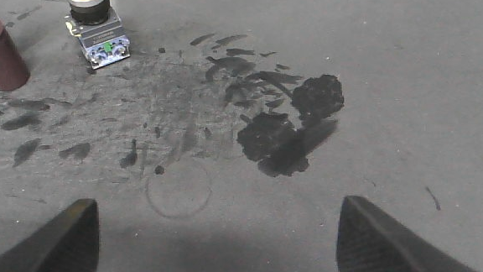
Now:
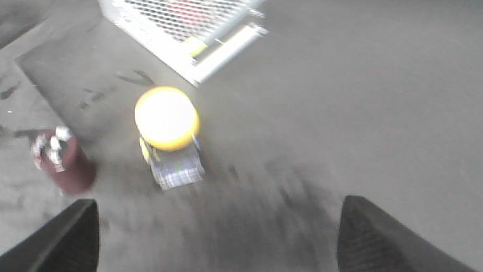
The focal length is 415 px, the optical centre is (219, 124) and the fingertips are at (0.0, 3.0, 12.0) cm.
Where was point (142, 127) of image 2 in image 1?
out of view
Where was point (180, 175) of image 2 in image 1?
[110, 56]
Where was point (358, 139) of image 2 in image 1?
[268, 10]
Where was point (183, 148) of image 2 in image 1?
[104, 8]
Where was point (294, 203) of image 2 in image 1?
[222, 64]
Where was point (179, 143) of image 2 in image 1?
out of view
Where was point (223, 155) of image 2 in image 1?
[151, 42]
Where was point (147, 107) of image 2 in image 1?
out of view
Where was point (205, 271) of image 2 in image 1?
[148, 125]
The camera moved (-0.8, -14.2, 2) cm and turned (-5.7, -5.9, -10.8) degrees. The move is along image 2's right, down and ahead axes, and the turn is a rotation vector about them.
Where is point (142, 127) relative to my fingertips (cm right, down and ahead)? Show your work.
Same point in image 1: out of view, so can't triangulate
Estimated depth ≈ 26.9 cm
Right of the camera = (x − centre x) × depth ÷ focal length = (142 − 219) × 26.9 ÷ 415 = -5.0 cm
Down from the camera = (y − centre y) × depth ÷ focal length = (127 − 124) × 26.9 ÷ 415 = 0.2 cm
From the fingertips = (right, down, depth) − fingertips = (-5.0, 0.2, 26.9) − (0.0, 3.0, 12.0) = (-5.0, -2.8, 14.9) cm
Would closing now pinch that exact spot? no
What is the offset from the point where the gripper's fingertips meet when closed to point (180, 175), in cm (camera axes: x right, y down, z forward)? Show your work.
Same point in image 1: (110, 56)
Lens distortion: small
Without the rotation = (110, 56) rotated by (5.7, 5.9, 10.8) degrees = (171, -1)
Parallax in y = -1 − 175 = -176 px
Pixels from centre = -1 − 124 = -125 px
Depth = (focal length × move down − pixels from centre × move ahead) ÷ parallax = (415 × (-14.2) − (-125) × 2) ÷ (-176) = (-5893 − (-250)) ÷ (-176) = -5643 ÷ (-176) = 32.1 cm
Right of the camera = (x − centre x) × depth ÷ focal length = (180 − 219) × 32.1 ÷ 415 = -3.0 cm
Down from the camera = (y − centre y) × depth ÷ focal length = (175 − 124) × 32.1 ÷ 415 = 3.9 cm
From the fingertips = (right, down, depth) − fingertips = (-3.0, 3.9, 32.1) − (0.0, 3.0, 12.0) = (-3.0, 0.9, 20.1) cm
Would closing now pinch that exact spot? no
